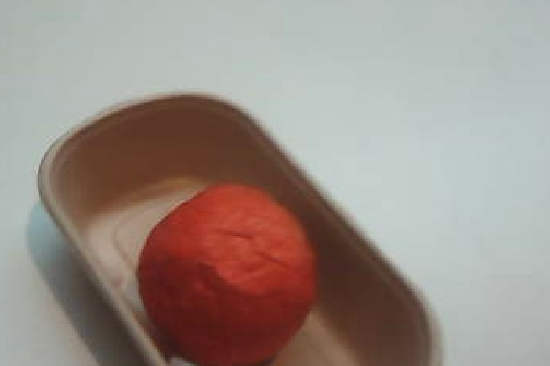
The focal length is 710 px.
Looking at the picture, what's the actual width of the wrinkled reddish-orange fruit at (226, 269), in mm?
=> 70 mm.
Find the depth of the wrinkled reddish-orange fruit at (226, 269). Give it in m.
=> 0.270 m.
